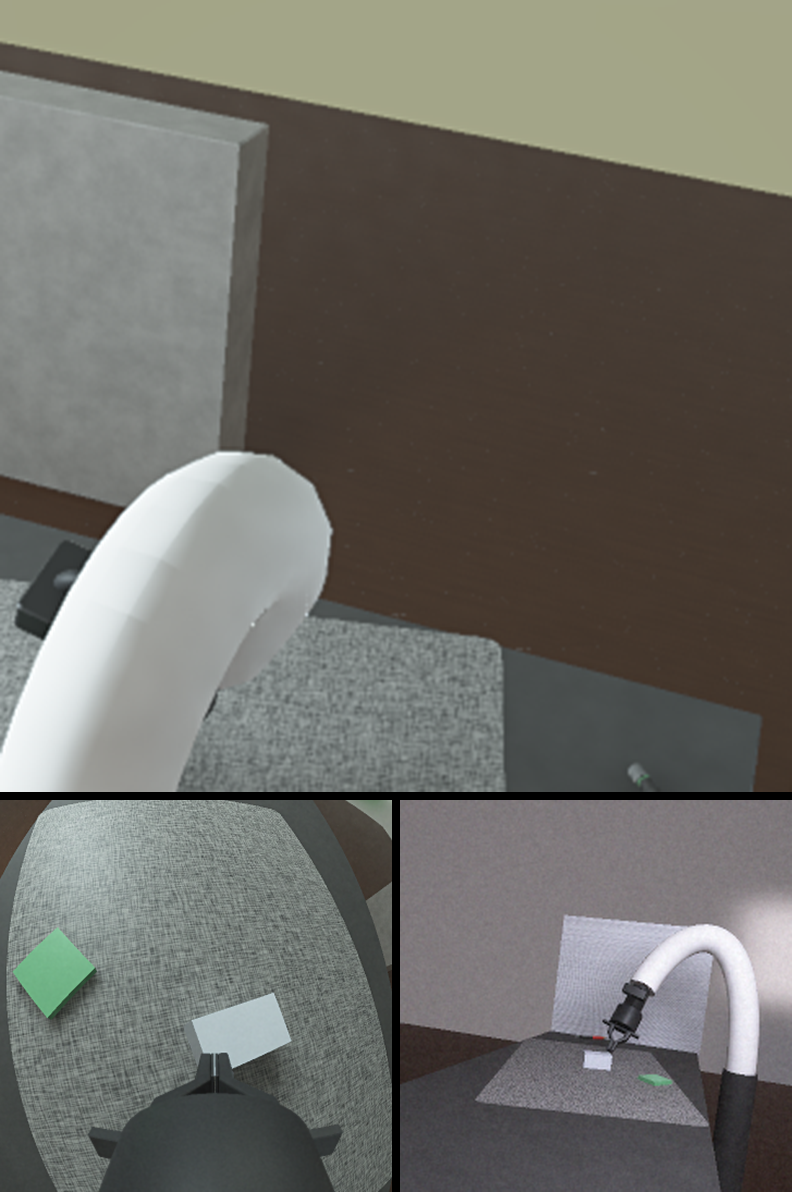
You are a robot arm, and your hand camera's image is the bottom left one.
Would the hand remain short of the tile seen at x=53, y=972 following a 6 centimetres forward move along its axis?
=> No
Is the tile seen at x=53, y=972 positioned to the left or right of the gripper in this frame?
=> left
